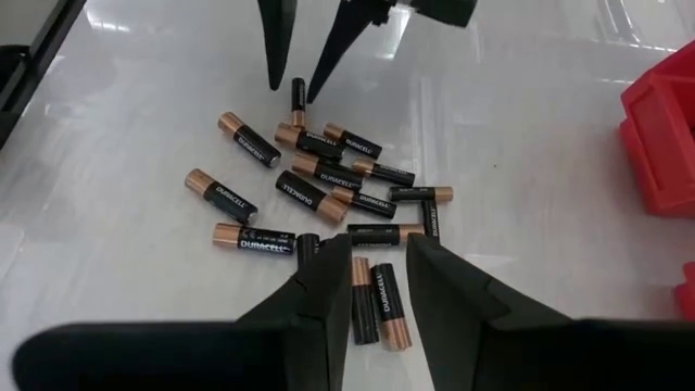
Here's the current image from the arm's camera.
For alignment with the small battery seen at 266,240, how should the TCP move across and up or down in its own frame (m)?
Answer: Go 0.057 m to the left and 0.044 m down.
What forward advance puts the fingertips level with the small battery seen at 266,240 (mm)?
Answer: Looks like 89 mm.
